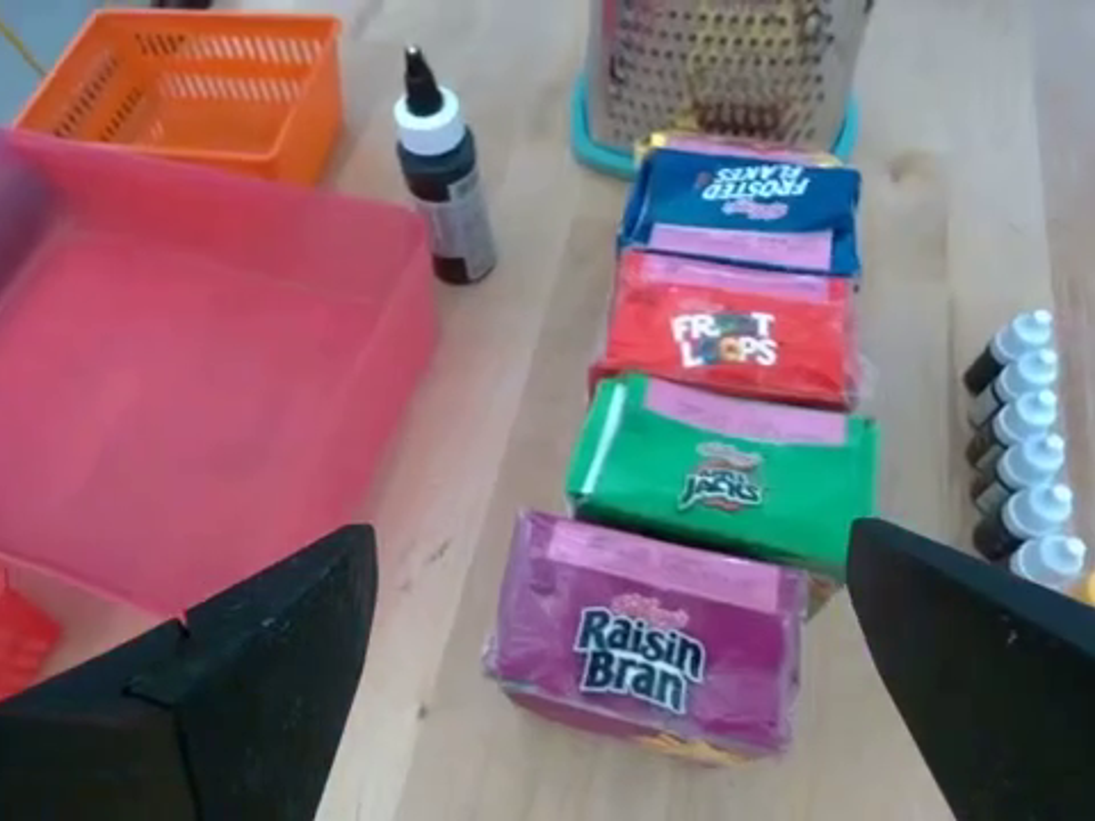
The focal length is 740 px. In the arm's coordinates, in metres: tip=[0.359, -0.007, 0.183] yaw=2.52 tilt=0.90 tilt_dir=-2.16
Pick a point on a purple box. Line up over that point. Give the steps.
Purple box: at (642, 648)
Spot straight below the gripper: (598, 658)
Offset right in the image ≈ 0.010 m
Offset up in the image ≈ 0.002 m
Image right, in the arm's axes = (cos(yaw), sin(yaw)) = (cos(2.52), sin(2.52)) = (-0.813, 0.582)
Image up, in the arm's axes = (-sin(yaw), cos(yaw)) = (-0.582, -0.813)
Move = offset right × image right + offset up × image up = 0.010 × (-0.813, 0.582) + 0.002 × (-0.582, -0.813) = (-0.009, 0.004) m
New position = tip + move = (0.359, -0.007) + (-0.009, 0.004) = (0.350, -0.003) m
Distance to move = √((-0.009)² + 0.004²) = 0.010 m
Lined up before the move (within 0.02 m)? 0.010 < 0.02, so yes
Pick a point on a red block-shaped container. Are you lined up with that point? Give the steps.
Red block-shaped container: at (126, 329)
Spot straight below the gripper: (598, 658)
Offset right in the image ≈ -0.231 m
Offset up in the image ≈ 0.196 m
Image right, in the arm's axes = (cos(yaw), sin(yaw)) = (cos(2.52), sin(2.52)) = (-0.813, 0.582)
Image up, in the arm's axes = (-sin(yaw), cos(yaw)) = (-0.582, -0.813)
Move = offset right × image right + offset up × image up = -0.231 × (-0.813, 0.582) + 0.196 × (-0.582, -0.813) = (0.074, -0.294) m
New position = tip + move = (0.359, -0.007) + (0.074, -0.294) = (0.433, -0.301) m
Distance to move = √(0.074² + (-0.294)²) = 0.303 m
Lined up (within 0.02 m)? 0.303 ≥ 0.02, so no
